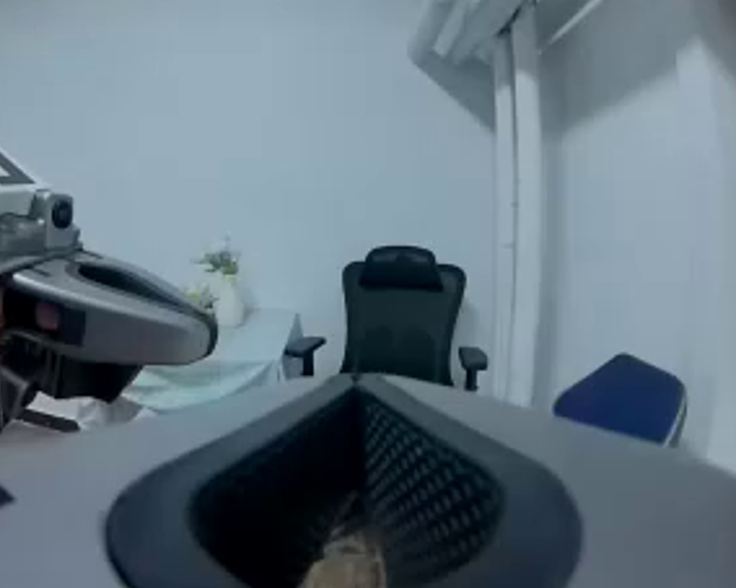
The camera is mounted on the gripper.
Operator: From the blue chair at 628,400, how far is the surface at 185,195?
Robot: 1.82 m
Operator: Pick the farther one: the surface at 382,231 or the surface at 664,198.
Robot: the surface at 382,231
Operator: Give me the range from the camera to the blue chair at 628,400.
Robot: 0.84 m
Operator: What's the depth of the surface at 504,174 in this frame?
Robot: 1.44 m
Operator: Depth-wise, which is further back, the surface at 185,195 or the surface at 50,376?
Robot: the surface at 185,195
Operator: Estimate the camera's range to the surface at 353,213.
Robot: 1.76 m
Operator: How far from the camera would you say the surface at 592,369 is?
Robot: 1.30 m
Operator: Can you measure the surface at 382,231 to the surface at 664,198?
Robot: 1.15 m
